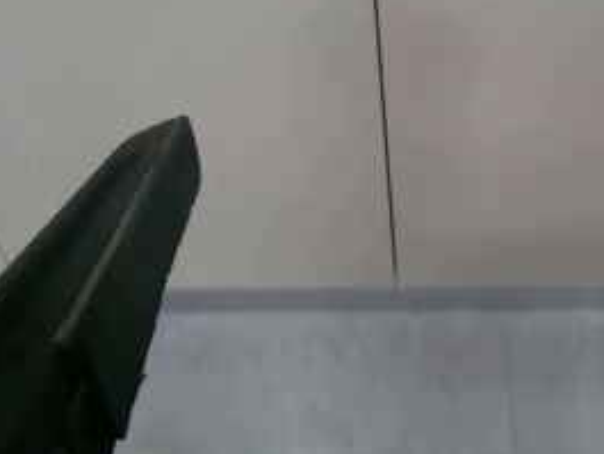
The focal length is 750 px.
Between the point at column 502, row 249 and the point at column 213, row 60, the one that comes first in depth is the point at column 213, row 60.
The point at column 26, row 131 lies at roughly 68.2 centimetres from the camera.
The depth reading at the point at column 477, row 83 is 59.2 centimetres.
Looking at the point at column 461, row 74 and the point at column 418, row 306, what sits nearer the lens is the point at column 461, row 74.
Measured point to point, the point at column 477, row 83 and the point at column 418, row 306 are 36.7 centimetres apart.
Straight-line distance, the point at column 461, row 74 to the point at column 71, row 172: 36.5 centimetres.
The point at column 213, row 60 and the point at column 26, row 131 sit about 18.9 centimetres from each other.
